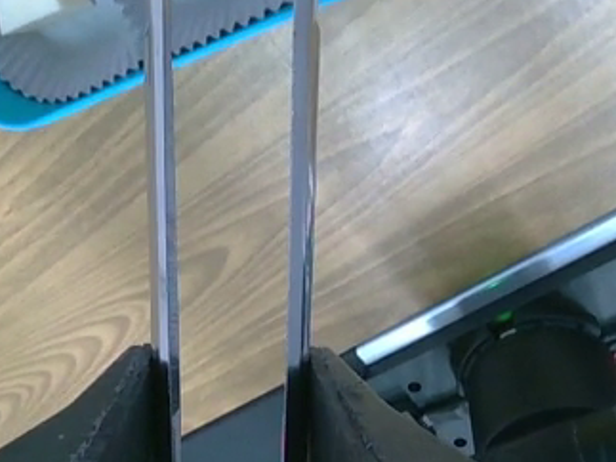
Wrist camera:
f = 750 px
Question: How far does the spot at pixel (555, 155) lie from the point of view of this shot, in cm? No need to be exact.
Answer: 30 cm, roughly.

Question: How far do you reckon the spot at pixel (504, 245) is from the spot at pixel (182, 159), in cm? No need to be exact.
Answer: approx 14 cm

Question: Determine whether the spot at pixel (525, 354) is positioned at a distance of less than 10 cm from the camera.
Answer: No

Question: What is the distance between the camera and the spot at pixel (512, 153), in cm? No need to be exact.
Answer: Roughly 30 cm.

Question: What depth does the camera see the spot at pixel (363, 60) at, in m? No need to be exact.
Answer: I'd say 0.29 m.

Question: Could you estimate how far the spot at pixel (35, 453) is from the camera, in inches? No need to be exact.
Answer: Estimated at 3 in.

